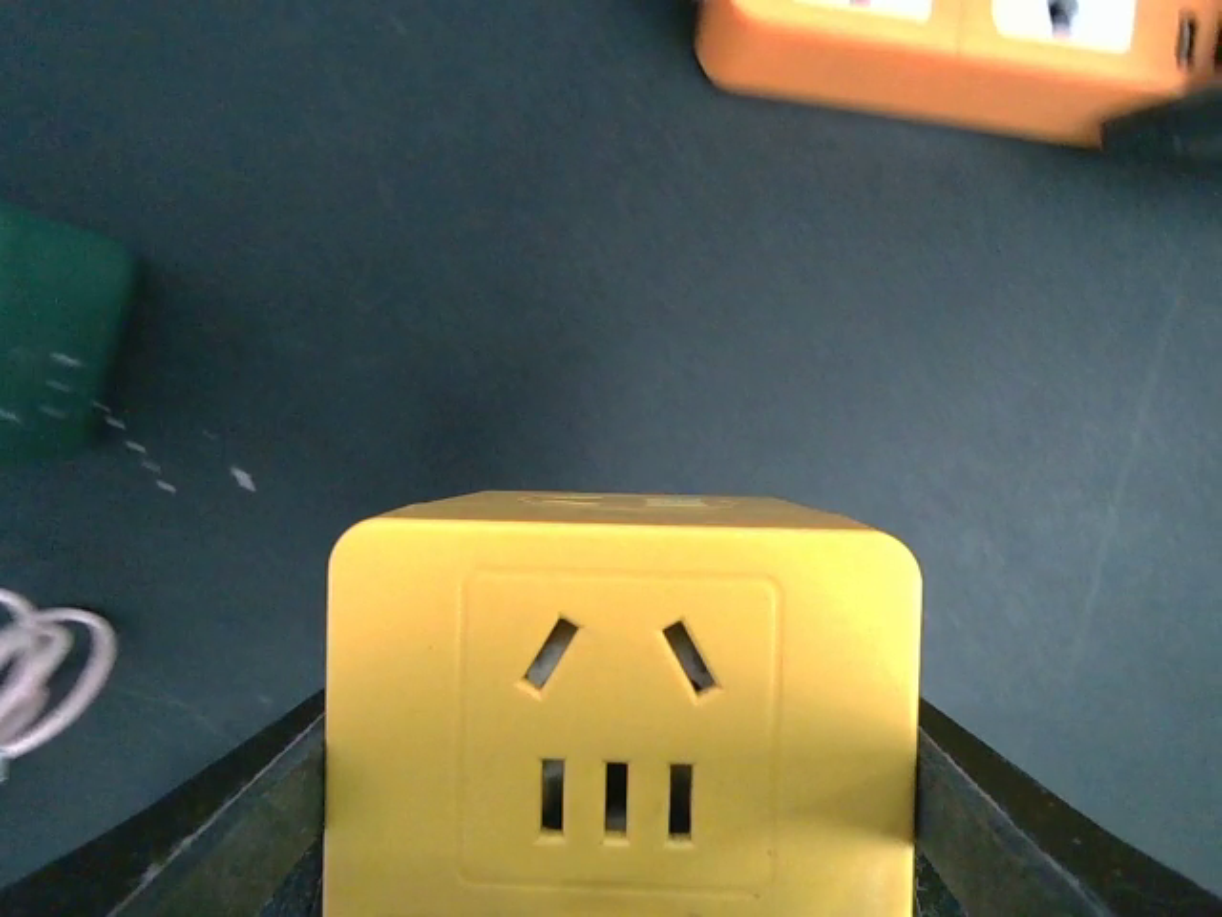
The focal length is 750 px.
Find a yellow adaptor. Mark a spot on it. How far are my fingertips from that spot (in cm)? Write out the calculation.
Where the fingertips would meet: at (617, 723), depth ~ 9.6 cm
Yellow adaptor: at (608, 705), depth ~ 7.1 cm
Forward = object depth - fingertip depth = 7.1 - 9.6 = -2.5 cm
Right of the fingertips ~ -0.1 cm
Down from the fingertips ~ -1.0 cm
Distance = sqrt(forward**2 + right**2 + down**2) = sqrt((-2.5)**2 + (-0.1)**2 + (-1.0)**2) = 2.7 cm
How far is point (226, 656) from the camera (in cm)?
20.5
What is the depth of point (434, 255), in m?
0.200
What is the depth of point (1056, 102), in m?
0.187
